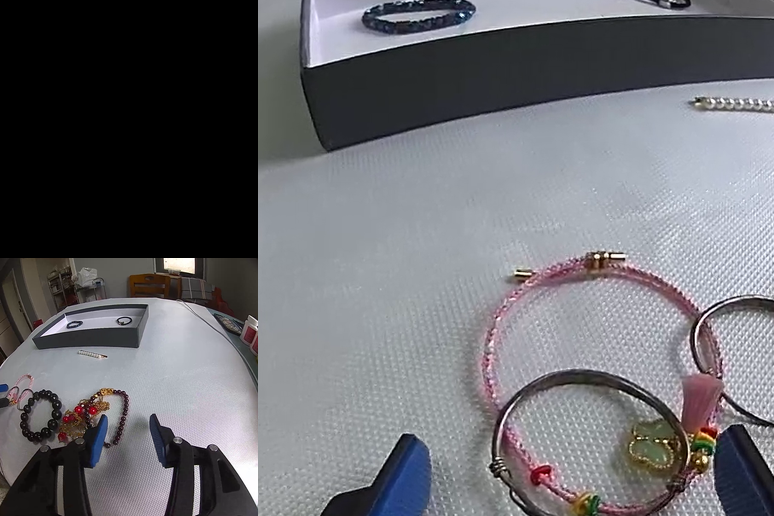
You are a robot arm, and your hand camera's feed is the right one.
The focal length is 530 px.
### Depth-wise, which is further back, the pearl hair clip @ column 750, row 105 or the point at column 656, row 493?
The farther one is the pearl hair clip @ column 750, row 105.

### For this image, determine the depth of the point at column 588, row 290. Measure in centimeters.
It's roughly 16.3 cm from the lens.

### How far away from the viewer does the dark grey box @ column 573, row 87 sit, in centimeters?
Maybe 23.3 cm.

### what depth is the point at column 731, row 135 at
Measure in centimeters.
I'd say 22.3 cm.

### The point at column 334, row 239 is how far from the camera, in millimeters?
The camera is 179 mm from the point at column 334, row 239.

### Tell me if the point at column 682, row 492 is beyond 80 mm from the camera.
Yes.

